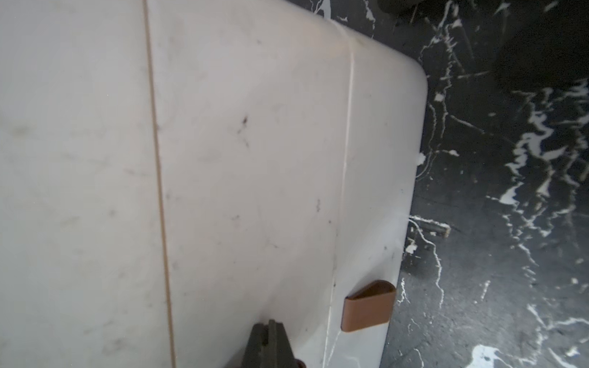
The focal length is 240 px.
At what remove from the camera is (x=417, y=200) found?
0.539ft

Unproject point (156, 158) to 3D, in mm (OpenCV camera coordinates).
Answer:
(-36, -6, 60)

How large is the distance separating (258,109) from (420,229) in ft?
0.44

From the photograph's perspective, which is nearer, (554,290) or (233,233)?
(233,233)

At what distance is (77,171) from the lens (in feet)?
0.16

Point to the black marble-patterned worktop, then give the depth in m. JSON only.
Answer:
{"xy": [514, 241], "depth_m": 0.133}

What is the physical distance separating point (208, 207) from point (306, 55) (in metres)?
0.06

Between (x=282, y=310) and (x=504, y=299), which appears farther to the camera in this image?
(x=504, y=299)

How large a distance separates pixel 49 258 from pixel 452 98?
0.598 feet

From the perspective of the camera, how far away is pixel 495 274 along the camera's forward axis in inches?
5.46

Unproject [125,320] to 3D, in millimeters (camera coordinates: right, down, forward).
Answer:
(-46, 34, 59)

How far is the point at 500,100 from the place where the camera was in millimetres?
133

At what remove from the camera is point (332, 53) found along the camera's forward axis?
0.325 feet

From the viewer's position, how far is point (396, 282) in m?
0.17

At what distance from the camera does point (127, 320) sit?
59mm

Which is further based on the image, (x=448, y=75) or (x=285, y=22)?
(x=448, y=75)

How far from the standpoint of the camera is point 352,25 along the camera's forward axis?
0.19m

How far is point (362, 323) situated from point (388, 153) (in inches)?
3.58
